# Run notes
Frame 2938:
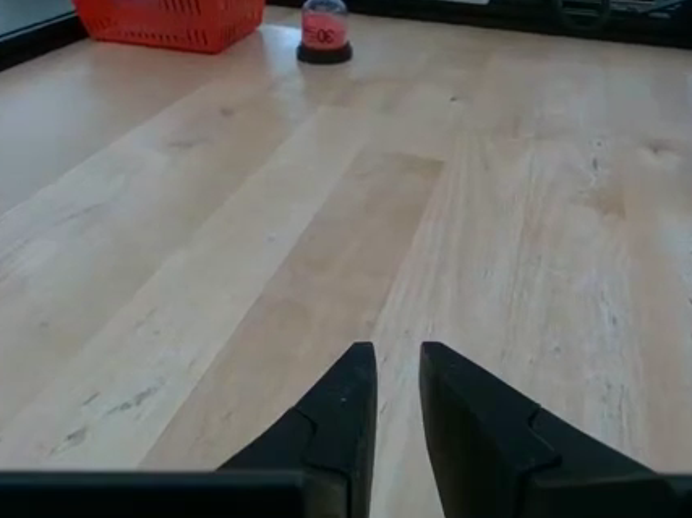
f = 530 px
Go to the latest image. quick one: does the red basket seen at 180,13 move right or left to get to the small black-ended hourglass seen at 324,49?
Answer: Right.
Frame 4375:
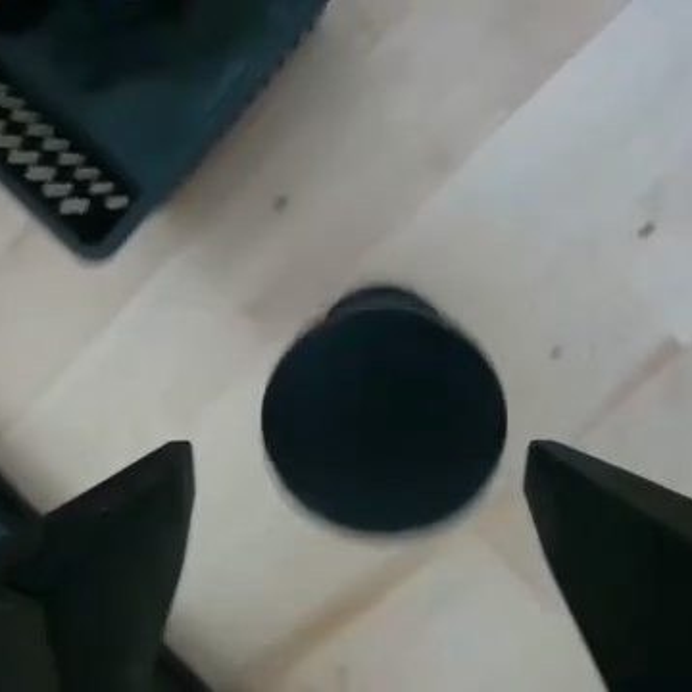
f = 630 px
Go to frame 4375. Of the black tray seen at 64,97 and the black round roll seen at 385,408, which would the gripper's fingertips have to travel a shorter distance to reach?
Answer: The black round roll.
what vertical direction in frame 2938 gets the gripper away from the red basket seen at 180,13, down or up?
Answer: Down.
